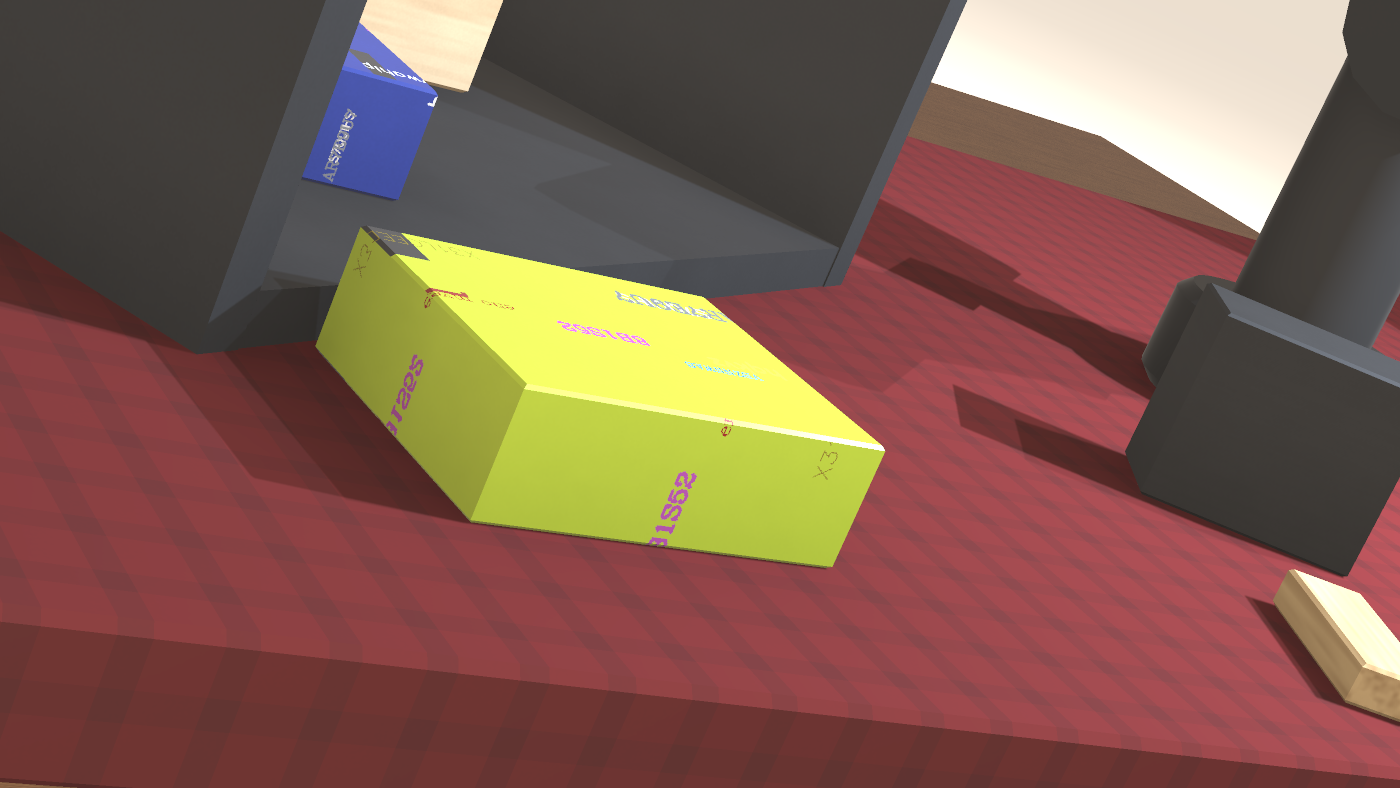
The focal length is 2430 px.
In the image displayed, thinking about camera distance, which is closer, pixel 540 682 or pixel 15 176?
pixel 540 682

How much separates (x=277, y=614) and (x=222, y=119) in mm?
123

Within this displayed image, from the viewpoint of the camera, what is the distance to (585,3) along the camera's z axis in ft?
2.511

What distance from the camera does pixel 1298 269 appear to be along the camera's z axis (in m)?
0.769

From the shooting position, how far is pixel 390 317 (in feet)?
1.574

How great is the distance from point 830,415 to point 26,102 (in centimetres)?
17.4

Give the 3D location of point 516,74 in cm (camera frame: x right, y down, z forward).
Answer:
(-5.9, -10.2, 77.9)

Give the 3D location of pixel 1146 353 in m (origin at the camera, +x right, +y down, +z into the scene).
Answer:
(0.147, -0.013, 0.800)

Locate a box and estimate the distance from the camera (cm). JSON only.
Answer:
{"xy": [593, 404], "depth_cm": 45.0}

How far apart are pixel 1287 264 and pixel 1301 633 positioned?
0.211 m

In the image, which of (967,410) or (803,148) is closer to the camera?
(967,410)

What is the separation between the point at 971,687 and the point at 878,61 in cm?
29.3

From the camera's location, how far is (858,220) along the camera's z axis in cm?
73.3

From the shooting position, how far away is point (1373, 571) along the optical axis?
683mm

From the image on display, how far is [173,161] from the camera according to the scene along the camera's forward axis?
471 mm

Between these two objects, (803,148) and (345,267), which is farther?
(803,148)

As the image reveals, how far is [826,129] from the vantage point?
2.399 feet

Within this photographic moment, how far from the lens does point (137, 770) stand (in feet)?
1.219
